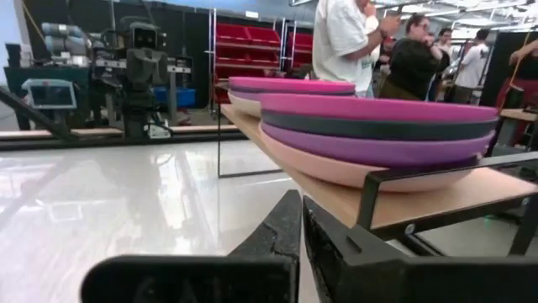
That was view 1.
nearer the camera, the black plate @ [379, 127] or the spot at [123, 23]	the black plate @ [379, 127]
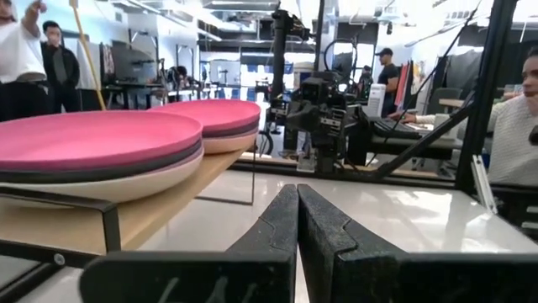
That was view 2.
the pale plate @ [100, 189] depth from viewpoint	7.6 inches
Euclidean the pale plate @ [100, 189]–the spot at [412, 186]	28.7 inches
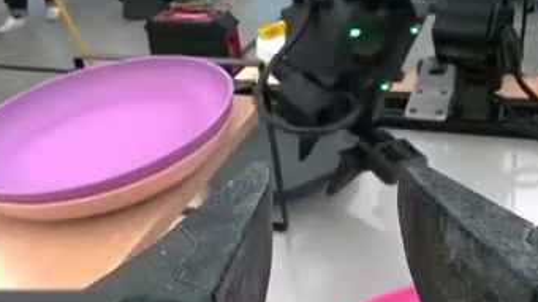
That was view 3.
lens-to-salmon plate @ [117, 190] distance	11.6 inches
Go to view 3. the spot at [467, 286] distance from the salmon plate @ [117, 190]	9.8 inches
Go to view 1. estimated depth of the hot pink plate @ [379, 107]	7.0 inches
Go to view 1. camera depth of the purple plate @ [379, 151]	7.2 inches
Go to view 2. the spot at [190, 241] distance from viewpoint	17.1 inches
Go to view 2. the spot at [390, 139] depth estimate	40.0 inches
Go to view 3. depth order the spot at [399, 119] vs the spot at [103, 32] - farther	the spot at [103, 32]
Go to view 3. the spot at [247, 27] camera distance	122.4 inches
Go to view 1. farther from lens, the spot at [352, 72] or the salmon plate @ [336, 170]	the spot at [352, 72]
